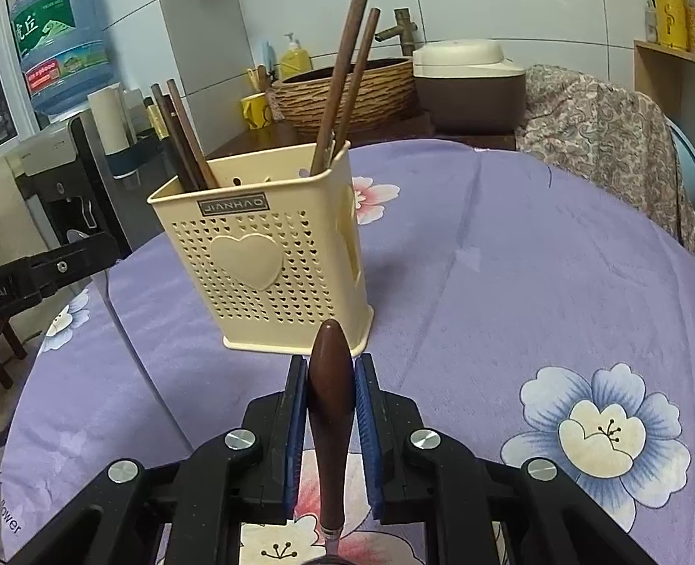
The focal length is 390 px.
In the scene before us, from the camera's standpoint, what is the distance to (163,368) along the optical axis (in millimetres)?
326

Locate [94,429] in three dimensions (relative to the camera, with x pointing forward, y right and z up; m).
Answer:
(0.272, -0.224, -0.135)

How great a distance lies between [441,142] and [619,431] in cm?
54.0

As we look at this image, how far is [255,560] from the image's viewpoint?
181 mm

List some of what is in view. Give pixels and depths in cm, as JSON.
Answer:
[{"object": "wooden-handled spoon", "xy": [330, 397], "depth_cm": 11.1}]

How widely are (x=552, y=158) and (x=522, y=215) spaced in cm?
36.4

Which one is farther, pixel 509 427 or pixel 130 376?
pixel 130 376

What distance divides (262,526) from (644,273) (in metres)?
0.393

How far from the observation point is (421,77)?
66.9 centimetres

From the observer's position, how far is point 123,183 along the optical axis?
0.855 metres

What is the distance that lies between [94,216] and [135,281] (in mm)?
587

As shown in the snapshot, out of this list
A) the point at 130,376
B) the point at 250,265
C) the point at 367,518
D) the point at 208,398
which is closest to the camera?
the point at 367,518

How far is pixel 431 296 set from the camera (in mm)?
342

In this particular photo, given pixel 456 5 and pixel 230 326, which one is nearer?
pixel 230 326

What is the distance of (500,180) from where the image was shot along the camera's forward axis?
490 millimetres

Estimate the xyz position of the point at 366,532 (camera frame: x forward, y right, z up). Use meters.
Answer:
(0.190, 0.013, -0.145)

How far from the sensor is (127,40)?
0.786 meters

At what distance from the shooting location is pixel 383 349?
0.999ft
